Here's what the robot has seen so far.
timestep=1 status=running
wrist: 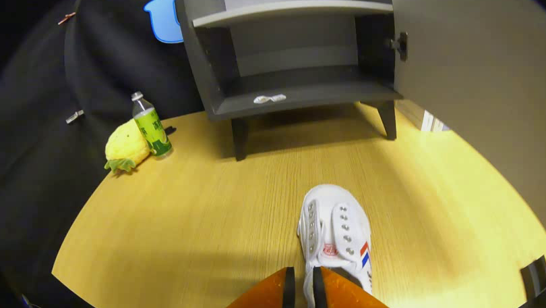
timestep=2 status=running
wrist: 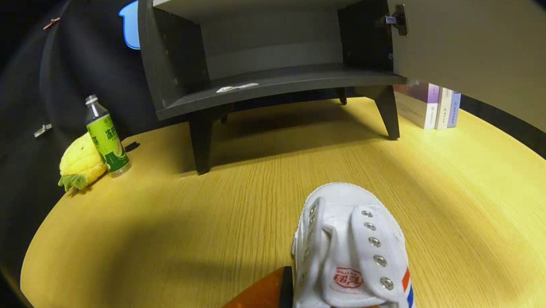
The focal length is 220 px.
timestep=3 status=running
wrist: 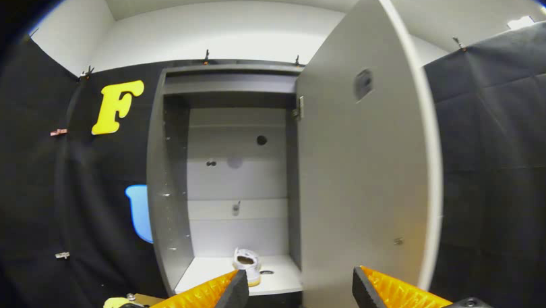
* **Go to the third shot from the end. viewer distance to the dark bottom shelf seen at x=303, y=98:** 0.366 meters
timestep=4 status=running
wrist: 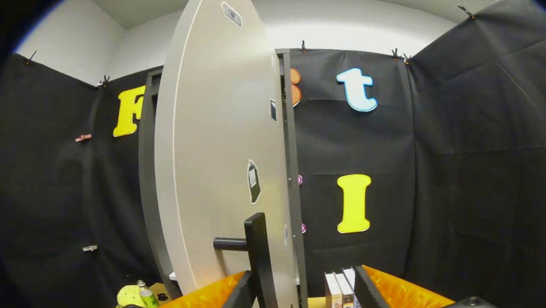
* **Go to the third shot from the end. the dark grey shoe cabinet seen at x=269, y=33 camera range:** 0.455 meters
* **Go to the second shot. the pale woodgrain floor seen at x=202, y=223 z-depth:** 0.231 meters
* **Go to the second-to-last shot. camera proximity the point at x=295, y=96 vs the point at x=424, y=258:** the point at x=424, y=258
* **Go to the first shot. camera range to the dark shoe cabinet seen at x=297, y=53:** 0.546 meters
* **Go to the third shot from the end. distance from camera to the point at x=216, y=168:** 0.336 meters
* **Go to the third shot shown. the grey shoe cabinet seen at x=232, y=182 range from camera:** 0.714 meters
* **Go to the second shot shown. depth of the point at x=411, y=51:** 0.221 meters
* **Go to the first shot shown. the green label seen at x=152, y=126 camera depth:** 0.474 meters
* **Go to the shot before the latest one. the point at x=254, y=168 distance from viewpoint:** 0.732 meters
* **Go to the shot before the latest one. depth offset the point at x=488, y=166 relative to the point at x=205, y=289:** 0.399 meters
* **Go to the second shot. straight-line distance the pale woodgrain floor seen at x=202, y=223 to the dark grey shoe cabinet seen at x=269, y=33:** 0.476 meters
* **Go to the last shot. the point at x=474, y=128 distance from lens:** 0.534 meters
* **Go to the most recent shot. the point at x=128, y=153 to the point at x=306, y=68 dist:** 0.949 meters
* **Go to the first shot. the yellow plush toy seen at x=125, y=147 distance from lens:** 0.484 meters
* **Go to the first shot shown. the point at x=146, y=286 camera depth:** 0.235 meters
